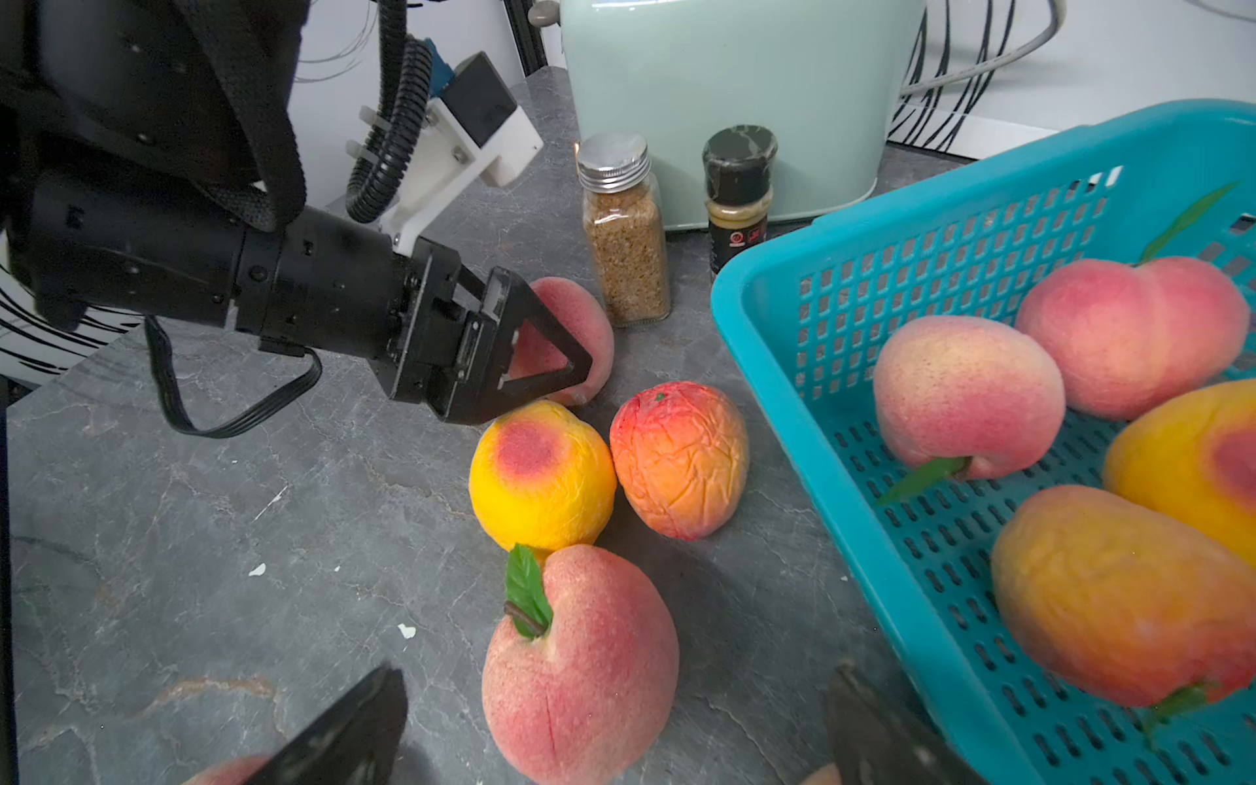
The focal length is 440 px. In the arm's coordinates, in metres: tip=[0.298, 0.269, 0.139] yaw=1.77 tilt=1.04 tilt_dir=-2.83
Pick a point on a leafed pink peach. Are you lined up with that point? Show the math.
Leafed pink peach: at (579, 666)
Spot straight below the gripper: (657, 660)
Gap right in the picture ≈ -0.026 m
Gap up in the picture ≈ -0.002 m
Picture right, in the arm's axes = (cos(yaw), sin(yaw)) = (cos(1.77), sin(1.77)) = (-0.198, 0.980)
Picture up, in the arm's axes = (-sin(yaw), cos(yaw)) = (-0.980, -0.198)
Move = gap right × picture right + gap up × picture up = -0.026 × (-0.198, 0.980) + (-0.002) × (-0.980, -0.198) = (0.007, -0.025) m
New position = tip + move = (0.298, 0.269) + (0.007, -0.025) = (0.305, 0.244) m
Distance to move = √(0.007² + (-0.025)²) = 0.026 m
Lined up (within 0.02 m)? 0.026 ≥ 0.02, so no
